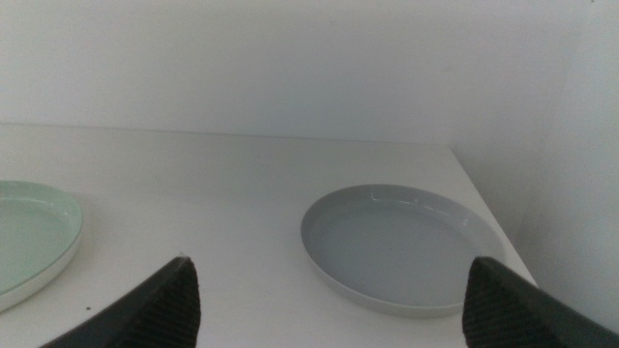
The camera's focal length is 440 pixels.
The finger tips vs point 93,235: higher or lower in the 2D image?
lower
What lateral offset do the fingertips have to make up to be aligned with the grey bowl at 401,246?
right by 0.079 m
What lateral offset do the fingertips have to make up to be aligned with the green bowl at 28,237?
left by 0.257 m
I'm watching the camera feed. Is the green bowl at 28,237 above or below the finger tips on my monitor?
above
